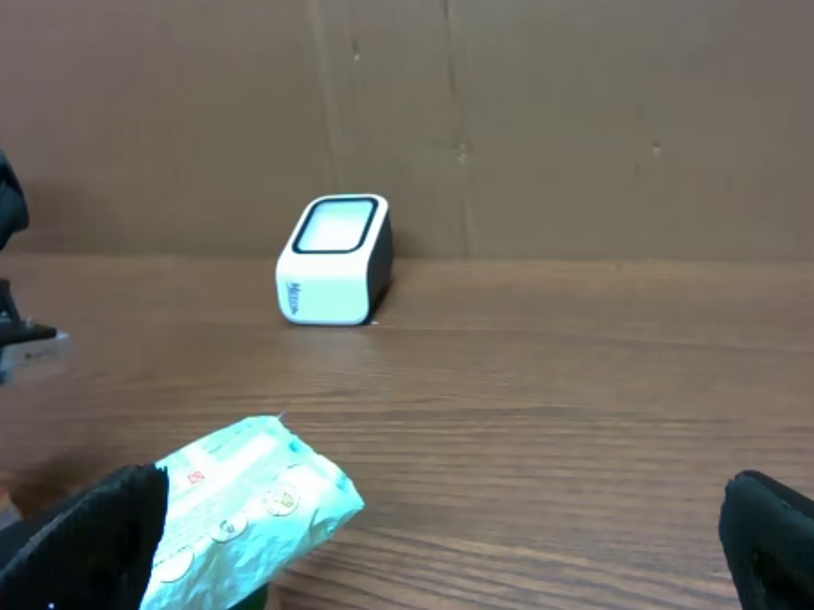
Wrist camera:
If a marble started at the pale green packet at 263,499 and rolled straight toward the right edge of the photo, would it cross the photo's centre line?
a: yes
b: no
a
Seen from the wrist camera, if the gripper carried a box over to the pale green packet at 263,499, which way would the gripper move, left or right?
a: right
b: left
b
